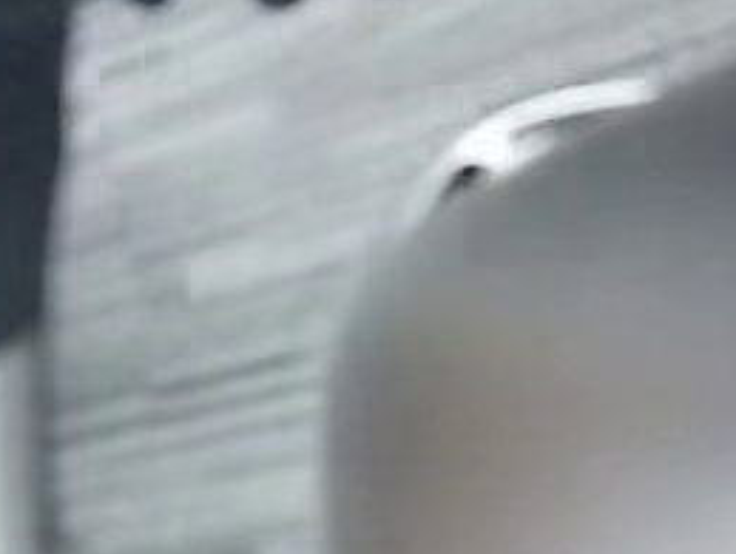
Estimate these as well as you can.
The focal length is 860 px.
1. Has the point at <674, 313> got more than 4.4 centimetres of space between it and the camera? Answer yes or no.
Yes
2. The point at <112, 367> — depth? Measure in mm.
Approximately 693 millimetres
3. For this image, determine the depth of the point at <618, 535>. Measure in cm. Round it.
Approximately 10 centimetres
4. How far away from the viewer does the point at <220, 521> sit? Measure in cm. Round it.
Approximately 66 centimetres
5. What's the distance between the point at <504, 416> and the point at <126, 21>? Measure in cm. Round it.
Approximately 70 centimetres
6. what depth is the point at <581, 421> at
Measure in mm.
Approximately 105 millimetres
